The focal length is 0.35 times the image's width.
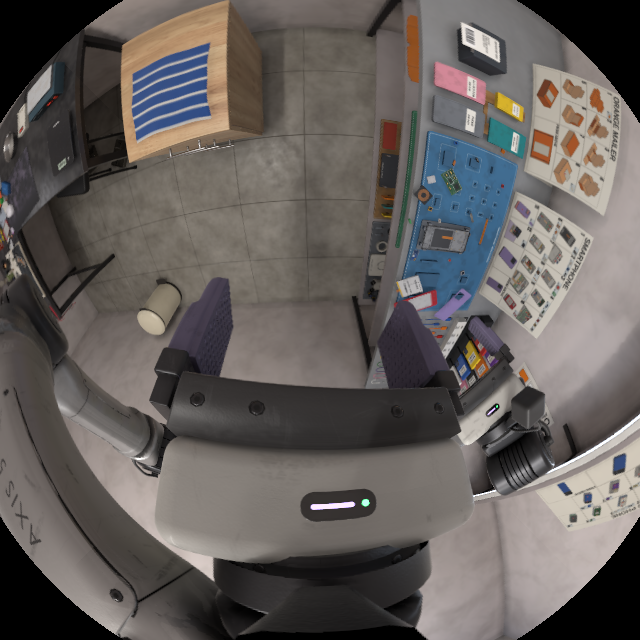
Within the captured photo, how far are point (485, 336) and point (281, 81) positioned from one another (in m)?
1.401

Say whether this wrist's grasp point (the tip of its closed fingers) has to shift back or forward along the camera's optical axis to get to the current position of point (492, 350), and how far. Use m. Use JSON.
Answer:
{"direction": "forward", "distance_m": 0.087}

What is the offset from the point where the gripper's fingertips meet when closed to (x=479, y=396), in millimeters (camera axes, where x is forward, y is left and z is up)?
(65, -180, -88)

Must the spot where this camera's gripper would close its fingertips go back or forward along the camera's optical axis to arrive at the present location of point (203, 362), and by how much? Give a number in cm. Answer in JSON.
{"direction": "back", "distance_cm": 5.0}

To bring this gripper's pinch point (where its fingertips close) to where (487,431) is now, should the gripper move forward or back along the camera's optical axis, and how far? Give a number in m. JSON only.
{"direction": "forward", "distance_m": 0.048}

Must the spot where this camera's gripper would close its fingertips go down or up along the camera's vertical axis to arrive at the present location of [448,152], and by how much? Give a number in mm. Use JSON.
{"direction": "up", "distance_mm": 422}

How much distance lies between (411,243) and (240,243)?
114.4 cm

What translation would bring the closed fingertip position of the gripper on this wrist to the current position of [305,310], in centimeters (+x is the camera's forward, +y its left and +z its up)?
(153.4, 10.2, 6.6)

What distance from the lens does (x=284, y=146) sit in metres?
0.971

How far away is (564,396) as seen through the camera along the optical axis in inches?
16.84

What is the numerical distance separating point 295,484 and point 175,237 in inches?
67.07

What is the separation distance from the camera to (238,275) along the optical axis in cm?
154.5

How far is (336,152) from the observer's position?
100.9 cm

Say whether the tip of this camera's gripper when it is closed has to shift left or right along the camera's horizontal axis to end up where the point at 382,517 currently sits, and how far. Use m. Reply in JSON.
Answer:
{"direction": "right", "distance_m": 0.020}

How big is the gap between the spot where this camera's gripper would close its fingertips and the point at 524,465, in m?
0.271

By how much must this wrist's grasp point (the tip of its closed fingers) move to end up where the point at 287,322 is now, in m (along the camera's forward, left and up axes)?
(1.443, 0.223, -0.021)

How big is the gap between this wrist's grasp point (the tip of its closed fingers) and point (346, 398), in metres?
0.072

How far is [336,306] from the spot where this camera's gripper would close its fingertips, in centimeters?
157.5

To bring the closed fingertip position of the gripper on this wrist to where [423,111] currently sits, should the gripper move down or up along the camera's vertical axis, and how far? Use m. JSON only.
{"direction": "up", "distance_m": 0.501}

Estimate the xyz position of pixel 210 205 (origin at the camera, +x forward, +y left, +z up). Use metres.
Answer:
(1.168, 0.680, 0.711)
